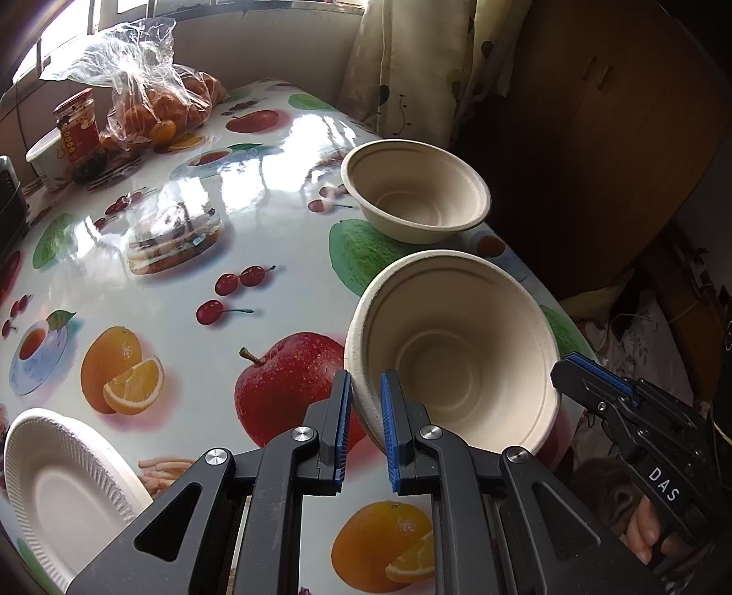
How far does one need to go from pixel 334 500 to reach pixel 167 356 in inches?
5.42

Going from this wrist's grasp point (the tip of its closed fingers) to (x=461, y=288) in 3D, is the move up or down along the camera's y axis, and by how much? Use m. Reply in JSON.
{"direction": "up", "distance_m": 0.047}

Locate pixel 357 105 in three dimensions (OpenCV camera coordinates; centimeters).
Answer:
(-1.7, -51.5, 58.7)

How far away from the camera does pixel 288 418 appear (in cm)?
15.3

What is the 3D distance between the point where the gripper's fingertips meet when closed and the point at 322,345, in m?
0.058

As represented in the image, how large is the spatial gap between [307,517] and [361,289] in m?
0.161

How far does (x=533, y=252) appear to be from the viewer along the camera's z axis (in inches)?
31.43

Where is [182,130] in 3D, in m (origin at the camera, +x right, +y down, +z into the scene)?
(-0.261, -0.255, 0.281)

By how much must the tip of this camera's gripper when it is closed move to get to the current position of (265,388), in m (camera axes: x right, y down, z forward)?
(-0.059, 0.014, 0.028)

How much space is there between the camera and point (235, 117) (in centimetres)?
33.4

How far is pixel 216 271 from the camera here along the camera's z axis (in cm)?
19.2

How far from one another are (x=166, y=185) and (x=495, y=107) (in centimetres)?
92.6

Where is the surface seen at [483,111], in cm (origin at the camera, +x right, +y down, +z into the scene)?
(39.4, -64.7, 70.3)

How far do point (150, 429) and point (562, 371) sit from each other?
246 millimetres

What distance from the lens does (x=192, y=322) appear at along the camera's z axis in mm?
168

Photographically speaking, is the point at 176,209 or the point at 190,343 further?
the point at 176,209

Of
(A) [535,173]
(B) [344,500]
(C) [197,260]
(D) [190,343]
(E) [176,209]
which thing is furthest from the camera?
(A) [535,173]

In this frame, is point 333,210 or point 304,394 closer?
point 304,394

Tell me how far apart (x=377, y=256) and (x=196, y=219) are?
167mm

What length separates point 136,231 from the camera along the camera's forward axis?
0.193 meters

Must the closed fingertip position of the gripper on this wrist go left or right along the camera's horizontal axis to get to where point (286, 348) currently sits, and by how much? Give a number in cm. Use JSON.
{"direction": "left", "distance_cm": 5.0}

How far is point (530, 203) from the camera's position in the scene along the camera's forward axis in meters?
0.739

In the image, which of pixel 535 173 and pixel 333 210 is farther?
pixel 535 173

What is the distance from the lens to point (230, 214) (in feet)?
0.735

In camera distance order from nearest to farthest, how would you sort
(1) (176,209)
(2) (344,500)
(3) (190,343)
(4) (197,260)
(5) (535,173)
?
(2) (344,500)
(3) (190,343)
(4) (197,260)
(1) (176,209)
(5) (535,173)

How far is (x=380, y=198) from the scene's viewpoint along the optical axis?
0.261 metres

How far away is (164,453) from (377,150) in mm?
296
